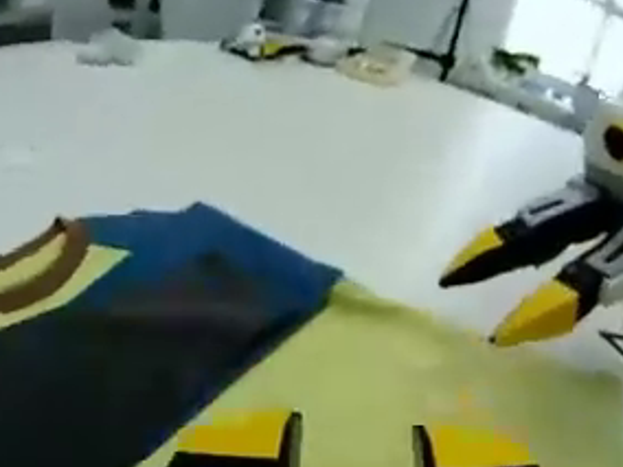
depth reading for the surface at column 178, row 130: 0.574 metres
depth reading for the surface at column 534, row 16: 4.818 metres
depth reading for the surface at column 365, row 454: 0.217 metres
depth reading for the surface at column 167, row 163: 0.477 metres
